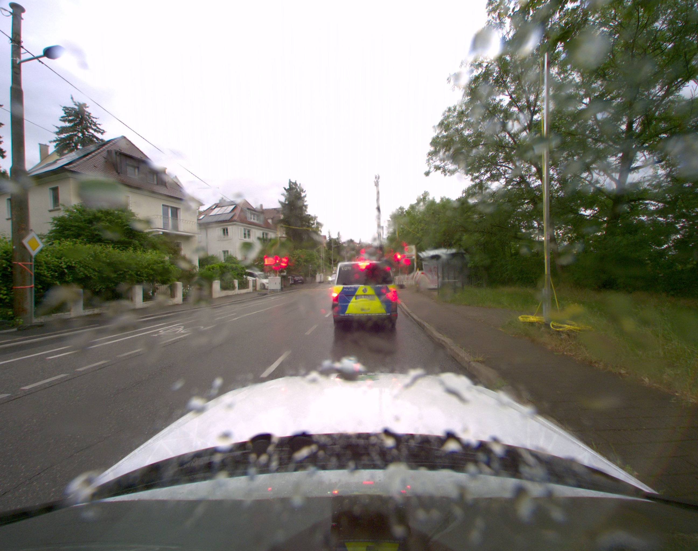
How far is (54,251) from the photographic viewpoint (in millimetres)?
8986

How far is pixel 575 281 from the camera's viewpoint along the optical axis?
1232cm

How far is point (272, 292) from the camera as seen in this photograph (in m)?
22.4

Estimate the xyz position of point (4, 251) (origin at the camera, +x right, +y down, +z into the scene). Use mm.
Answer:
(-10257, -643, 7676)

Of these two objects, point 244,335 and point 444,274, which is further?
point 444,274

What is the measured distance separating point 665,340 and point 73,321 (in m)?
14.9

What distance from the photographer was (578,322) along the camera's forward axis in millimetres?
4828

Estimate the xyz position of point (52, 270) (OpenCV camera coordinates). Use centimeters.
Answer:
(-997, -12, 865)

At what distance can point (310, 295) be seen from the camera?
1871 cm

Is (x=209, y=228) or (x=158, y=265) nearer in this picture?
(x=158, y=265)

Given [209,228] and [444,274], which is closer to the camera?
[444,274]

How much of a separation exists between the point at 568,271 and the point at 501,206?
6109mm

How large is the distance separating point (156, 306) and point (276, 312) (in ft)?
21.9

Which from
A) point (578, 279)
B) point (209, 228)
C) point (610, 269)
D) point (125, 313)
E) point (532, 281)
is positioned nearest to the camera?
point (125, 313)

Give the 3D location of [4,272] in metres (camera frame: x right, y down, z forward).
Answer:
(-10.12, -0.05, 7.58)

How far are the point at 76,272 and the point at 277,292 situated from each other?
1354cm

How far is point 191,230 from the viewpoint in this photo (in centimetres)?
2382

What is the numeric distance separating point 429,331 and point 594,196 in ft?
43.5

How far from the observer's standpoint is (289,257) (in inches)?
1120

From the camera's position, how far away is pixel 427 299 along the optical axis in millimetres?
13801

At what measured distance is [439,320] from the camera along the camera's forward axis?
25.3 ft

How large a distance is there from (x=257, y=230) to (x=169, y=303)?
2648 centimetres

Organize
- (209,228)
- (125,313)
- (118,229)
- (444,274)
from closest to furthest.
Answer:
(125,313)
(118,229)
(444,274)
(209,228)
